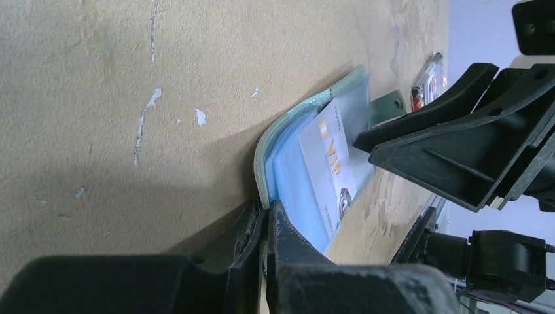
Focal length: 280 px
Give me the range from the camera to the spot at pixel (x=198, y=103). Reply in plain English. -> I'd say 12.1 cm.
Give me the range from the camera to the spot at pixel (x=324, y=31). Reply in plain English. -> I'd say 19.6 cm.
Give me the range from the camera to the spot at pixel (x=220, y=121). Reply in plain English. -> I'd say 13.1 cm.
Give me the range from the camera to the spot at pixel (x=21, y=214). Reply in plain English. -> I'd say 7.8 cm.
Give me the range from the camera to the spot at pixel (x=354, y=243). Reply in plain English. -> I'd say 26.7 cm.
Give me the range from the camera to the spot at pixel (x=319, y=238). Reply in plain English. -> I'd say 18.0 cm.
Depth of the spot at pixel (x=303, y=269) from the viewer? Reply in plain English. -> I'd estimate 3.2 cm.
